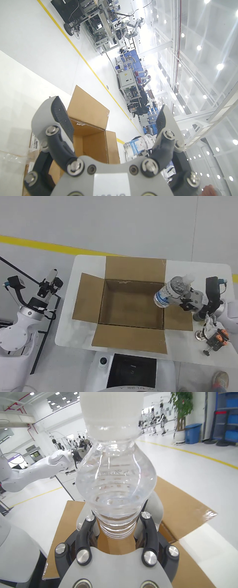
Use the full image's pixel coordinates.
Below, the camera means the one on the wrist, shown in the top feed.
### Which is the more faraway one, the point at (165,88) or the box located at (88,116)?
point at (165,88)

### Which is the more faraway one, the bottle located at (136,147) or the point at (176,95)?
point at (176,95)

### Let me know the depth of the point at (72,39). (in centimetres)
216.2

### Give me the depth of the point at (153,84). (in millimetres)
6812

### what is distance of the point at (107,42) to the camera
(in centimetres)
383.3

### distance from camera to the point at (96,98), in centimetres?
236.3

